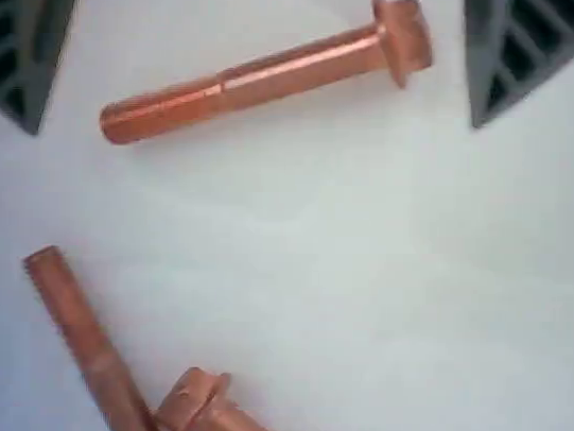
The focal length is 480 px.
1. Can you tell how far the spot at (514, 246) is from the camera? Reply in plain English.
22.8 centimeters or so.
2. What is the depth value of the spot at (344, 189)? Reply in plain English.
23.0 centimeters.
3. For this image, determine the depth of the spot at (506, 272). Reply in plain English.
22.8 centimeters.
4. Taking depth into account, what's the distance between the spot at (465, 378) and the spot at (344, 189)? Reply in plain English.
~10.6 centimeters
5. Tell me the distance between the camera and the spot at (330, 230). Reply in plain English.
Its depth is about 22.9 centimeters.
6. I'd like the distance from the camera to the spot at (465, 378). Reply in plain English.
The depth is 22.3 centimeters.
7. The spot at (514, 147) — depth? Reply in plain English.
It's about 23.0 centimeters away.
